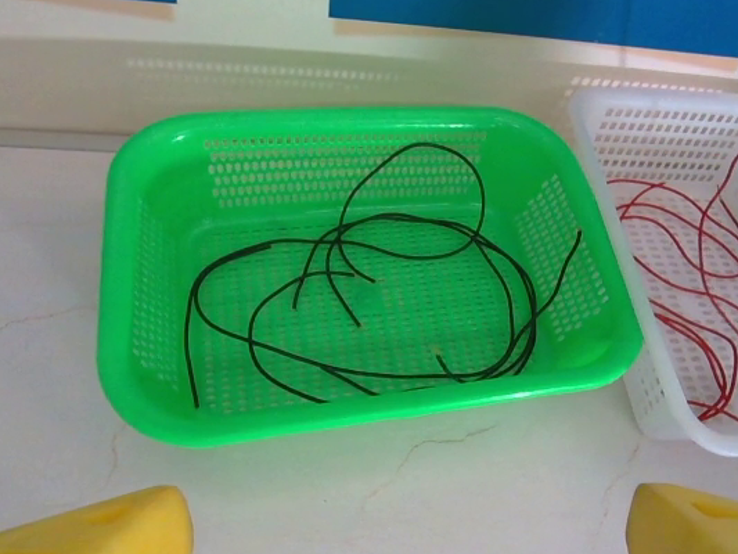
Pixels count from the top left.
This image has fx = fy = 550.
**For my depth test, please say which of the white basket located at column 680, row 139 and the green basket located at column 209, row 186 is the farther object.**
The white basket

